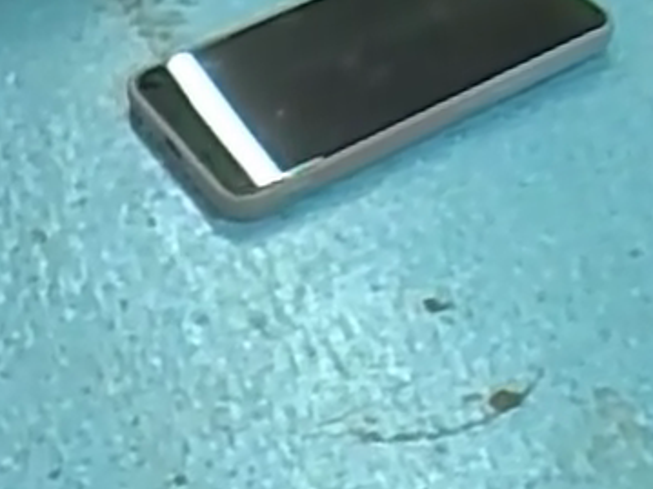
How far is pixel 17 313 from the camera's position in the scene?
1.357 ft

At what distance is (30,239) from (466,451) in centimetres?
15.3

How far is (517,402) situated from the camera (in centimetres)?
39.4

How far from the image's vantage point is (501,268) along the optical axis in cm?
42.8

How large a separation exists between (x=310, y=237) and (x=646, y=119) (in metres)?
0.128

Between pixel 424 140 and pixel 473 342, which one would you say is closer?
pixel 473 342

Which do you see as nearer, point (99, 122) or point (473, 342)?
point (473, 342)

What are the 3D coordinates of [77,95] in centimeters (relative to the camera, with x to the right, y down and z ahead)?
(-8.8, -5.3, 47.8)

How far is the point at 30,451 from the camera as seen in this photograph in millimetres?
380

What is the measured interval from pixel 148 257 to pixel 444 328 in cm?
9.4

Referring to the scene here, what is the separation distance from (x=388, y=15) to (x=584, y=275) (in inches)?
4.97

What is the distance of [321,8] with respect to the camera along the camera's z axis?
0.495 meters

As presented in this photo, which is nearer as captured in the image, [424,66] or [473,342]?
[473,342]

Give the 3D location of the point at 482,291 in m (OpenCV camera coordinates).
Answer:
(0.047, 0.014, 0.422)

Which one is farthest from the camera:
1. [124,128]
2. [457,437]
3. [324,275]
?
[124,128]

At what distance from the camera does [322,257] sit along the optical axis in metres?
0.429

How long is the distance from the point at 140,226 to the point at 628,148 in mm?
165

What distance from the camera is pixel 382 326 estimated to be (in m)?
0.411

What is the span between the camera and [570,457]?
382mm

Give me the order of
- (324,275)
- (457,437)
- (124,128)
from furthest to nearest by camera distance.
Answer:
(124,128), (324,275), (457,437)

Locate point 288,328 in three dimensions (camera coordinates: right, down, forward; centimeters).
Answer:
(-1.1, 2.5, 40.9)

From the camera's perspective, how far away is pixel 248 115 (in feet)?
1.514

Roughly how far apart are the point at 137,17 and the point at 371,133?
4.55 inches
